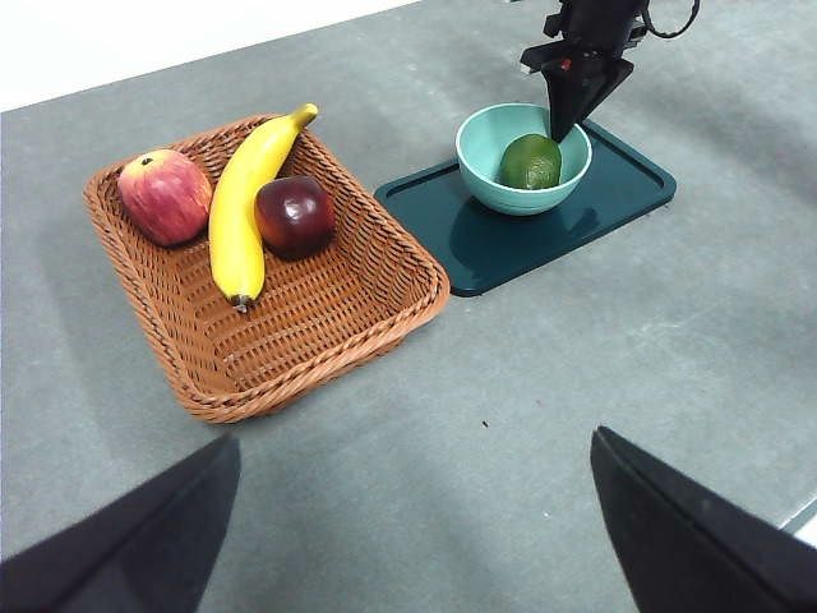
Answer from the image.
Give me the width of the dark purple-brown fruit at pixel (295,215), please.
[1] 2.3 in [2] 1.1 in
[1]
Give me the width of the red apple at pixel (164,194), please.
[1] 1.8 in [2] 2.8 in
[2]
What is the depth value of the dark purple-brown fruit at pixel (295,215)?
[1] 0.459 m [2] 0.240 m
[1]
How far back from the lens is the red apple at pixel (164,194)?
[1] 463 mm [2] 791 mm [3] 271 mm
[1]
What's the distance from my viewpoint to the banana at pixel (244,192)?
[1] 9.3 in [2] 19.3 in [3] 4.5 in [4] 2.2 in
[2]
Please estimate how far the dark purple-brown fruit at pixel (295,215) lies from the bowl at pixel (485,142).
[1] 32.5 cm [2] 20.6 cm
[2]
